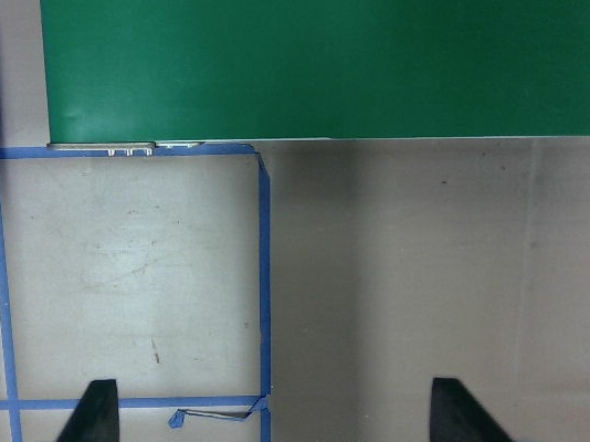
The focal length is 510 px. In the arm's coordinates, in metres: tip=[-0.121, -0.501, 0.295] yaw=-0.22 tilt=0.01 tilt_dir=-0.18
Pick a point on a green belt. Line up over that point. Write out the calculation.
Green belt: pixel (324, 39)
Where the gripper would land: (250, 231)
Error right in the picture ≈ 0.052 m
Error up in the picture ≈ 0.152 m
Picture right, in the arm's axes = (cos(yaw), sin(yaw)) = (cos(-0.22), sin(-0.22)) = (0.976, -0.218)
Picture up, in the arm's axes = (-sin(yaw), cos(yaw)) = (0.218, 0.976)
Move = error right · picture right + error up · picture up = 0.052 · (0.976, -0.218) + 0.152 · (0.218, 0.976) = (0.084, 0.137) m
Goal = tip + move = (-0.121, -0.501) + (0.084, 0.137) = (-0.037, -0.364) m
Length of the move = √(0.084² + 0.137²) = 0.161 m
Lined up before the move (within 0.02 m)? 0.161 ≥ 0.02, so no
